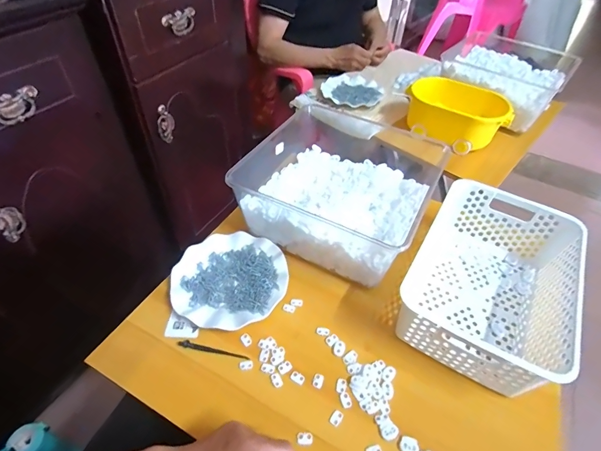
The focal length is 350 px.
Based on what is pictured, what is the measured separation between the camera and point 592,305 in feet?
5.503

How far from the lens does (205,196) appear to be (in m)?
1.021

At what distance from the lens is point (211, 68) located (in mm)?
850

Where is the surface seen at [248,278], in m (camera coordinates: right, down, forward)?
(-0.085, 0.087, 0.579)

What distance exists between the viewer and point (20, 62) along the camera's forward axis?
1.746 feet

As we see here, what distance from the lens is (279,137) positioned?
2.151 feet

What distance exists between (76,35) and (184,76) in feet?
0.769

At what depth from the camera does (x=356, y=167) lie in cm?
72.5

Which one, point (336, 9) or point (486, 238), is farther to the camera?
point (336, 9)

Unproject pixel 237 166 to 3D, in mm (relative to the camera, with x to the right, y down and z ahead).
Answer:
(-102, -95, 571)

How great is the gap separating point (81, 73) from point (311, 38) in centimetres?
84.1

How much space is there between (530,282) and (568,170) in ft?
4.666

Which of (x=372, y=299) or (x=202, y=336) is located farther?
(x=372, y=299)

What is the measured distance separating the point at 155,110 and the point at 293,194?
1.219ft

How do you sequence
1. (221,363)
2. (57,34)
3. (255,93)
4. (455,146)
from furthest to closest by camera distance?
(255,93) > (455,146) > (57,34) > (221,363)

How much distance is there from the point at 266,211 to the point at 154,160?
0.424m

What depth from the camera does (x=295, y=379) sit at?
1.585ft

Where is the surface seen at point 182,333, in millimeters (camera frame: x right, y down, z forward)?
(-177, 162, 526)

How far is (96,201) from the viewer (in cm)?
78.2

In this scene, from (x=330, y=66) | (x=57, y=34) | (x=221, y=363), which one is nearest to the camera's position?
(x=221, y=363)

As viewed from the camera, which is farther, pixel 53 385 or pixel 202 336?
pixel 53 385

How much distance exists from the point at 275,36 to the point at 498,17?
5.619 ft

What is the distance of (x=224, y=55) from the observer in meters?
0.871
